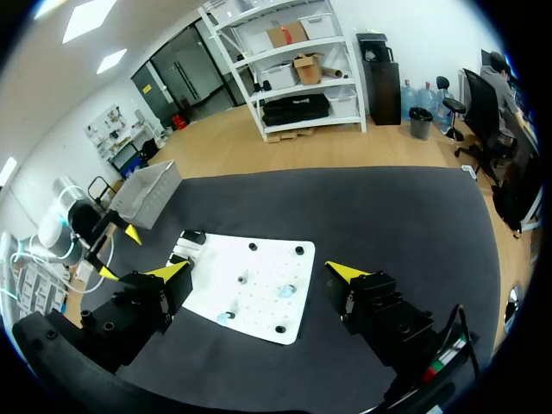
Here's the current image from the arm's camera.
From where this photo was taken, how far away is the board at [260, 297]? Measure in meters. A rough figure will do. 0.24 meters from the camera.
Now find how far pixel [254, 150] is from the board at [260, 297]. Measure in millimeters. Roughly 1952 millimeters.
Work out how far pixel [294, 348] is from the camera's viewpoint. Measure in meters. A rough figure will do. I'd estimate 0.18 meters.
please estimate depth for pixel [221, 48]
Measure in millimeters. The depth is 1292 millimeters.
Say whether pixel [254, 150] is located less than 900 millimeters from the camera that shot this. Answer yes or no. No.
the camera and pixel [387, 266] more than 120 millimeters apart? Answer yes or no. Yes.
